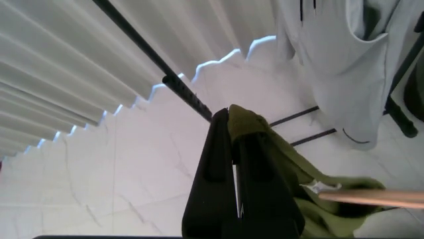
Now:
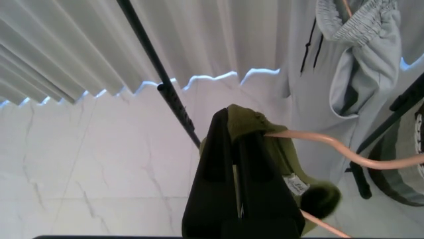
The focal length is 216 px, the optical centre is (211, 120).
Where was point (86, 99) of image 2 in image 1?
[107, 118]
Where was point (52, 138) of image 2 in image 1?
[88, 162]
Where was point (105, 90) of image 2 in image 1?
[121, 105]
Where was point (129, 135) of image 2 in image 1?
[154, 139]
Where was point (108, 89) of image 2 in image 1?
[123, 103]
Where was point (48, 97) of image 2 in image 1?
[74, 126]
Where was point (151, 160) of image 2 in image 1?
[181, 157]
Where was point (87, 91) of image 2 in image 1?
[105, 111]
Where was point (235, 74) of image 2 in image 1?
[238, 50]
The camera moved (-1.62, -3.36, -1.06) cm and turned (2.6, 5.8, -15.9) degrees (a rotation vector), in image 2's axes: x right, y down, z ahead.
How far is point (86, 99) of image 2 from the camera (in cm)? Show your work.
Same point in image 1: (107, 118)
Lens distortion: small
With the camera's turn undone = (107, 118) rotated by (-2.6, -5.8, 15.9) degrees = (83, 95)
Disparity in y = 95 − 99 = -4 px, too small to triangulate
Estimated depth ≈ 171.9 cm
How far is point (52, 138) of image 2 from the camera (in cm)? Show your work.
Same point in image 1: (88, 162)
Lens distortion: small
With the camera's turn undone = (88, 162) rotated by (-2.6, -5.8, 15.9) degrees = (47, 134)
Disparity in x = 47 − 52 = -5 px, too small to triangulate
Estimated depth ≈ 157.4 cm
